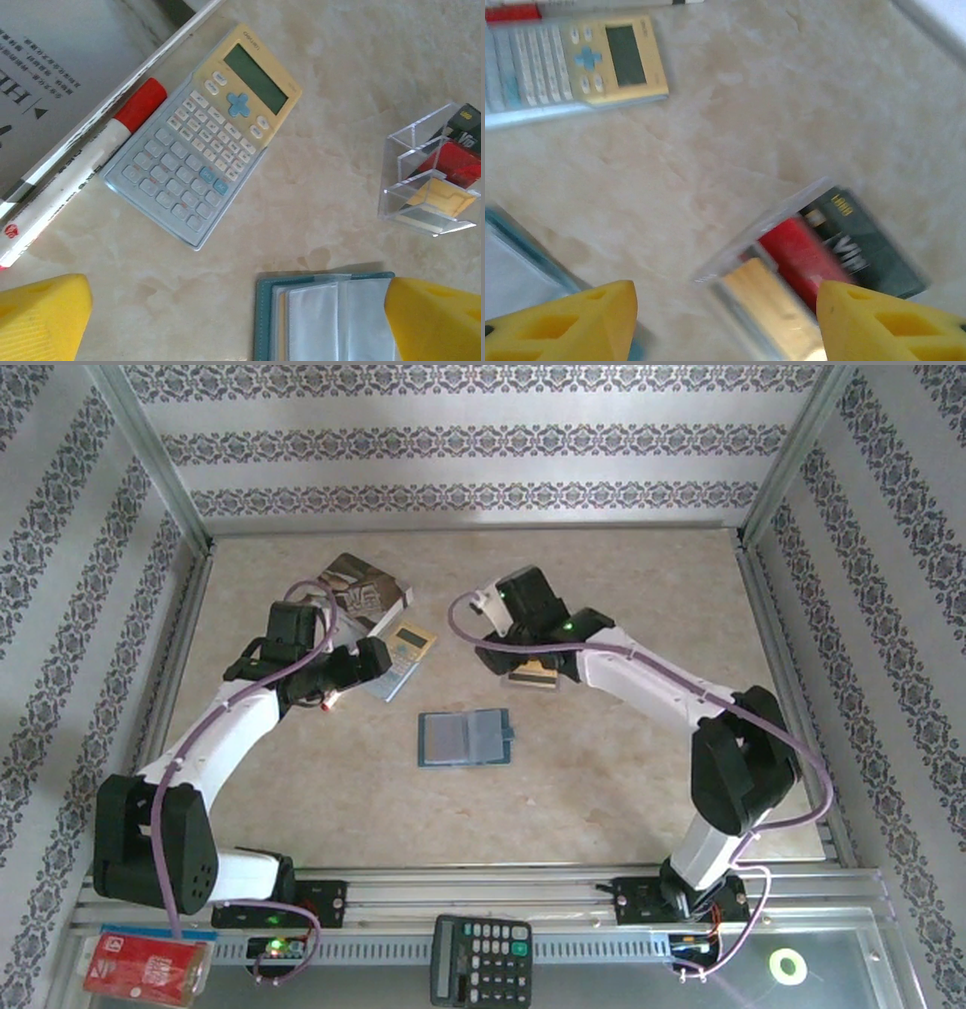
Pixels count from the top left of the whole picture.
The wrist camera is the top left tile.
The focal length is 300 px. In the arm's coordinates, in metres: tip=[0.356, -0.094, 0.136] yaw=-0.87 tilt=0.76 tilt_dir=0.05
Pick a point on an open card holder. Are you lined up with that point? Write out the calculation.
Open card holder: at (323, 319)
Going straight down, the gripper lands at: (147, 252)
Gap right in the picture ≈ 0.147 m
Gap up in the picture ≈ -0.061 m
Picture right, in the arm's axes = (cos(yaw), sin(yaw)) = (cos(-0.87), sin(-0.87)) = (0.645, -0.764)
Picture up, in the arm's axes = (-sin(yaw), cos(yaw)) = (0.764, 0.645)
Move = gap right * picture right + gap up * picture up = 0.147 * (0.645, -0.764) + (-0.061) * (0.764, 0.645) = (0.048, -0.152) m
Goal = tip + move = (0.356, -0.094) + (0.048, -0.152) = (0.404, -0.246) m
Distance to move = sqrt(0.048^2 + (-0.152)^2) = 0.159 m
Lined up (within 0.02 m)? 0.159 >= 0.02, so no
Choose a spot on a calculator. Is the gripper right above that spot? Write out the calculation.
Calculator: at (203, 135)
Going straight down, the gripper lands at: (147, 252)
Gap right in the picture ≈ 0.030 m
Gap up in the picture ≈ 0.081 m
Picture right, in the arm's axes = (cos(yaw), sin(yaw)) = (cos(-0.87), sin(-0.87)) = (0.645, -0.764)
Picture up, in the arm's axes = (-sin(yaw), cos(yaw)) = (0.764, 0.645)
Move = gap right * picture right + gap up * picture up = 0.030 * (0.645, -0.764) + 0.081 * (0.764, 0.645) = (0.081, 0.029) m
Goal = tip + move = (0.356, -0.094) + (0.081, 0.029) = (0.437, -0.065) m
Distance to move = sqrt(0.081^2 + 0.029^2) = 0.086 m
Lined up (within 0.02 m)? 0.086 >= 0.02, so no
